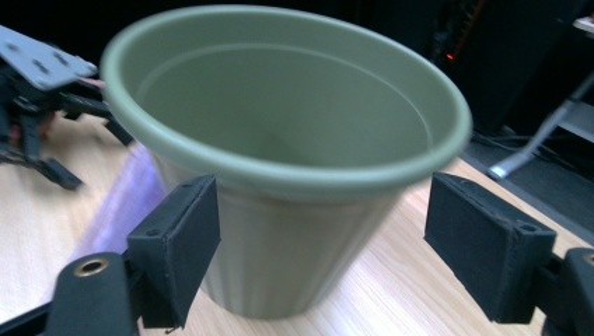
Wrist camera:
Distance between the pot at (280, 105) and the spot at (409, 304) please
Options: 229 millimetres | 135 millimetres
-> 229 millimetres
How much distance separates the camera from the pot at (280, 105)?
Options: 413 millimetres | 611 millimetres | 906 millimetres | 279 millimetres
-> 279 millimetres
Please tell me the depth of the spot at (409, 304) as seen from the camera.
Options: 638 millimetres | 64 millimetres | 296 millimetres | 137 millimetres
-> 296 millimetres
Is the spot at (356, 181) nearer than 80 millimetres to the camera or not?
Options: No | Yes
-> No
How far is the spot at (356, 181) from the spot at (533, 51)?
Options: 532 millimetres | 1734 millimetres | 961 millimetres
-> 1734 millimetres
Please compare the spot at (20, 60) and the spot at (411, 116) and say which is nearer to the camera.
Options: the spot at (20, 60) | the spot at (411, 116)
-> the spot at (411, 116)
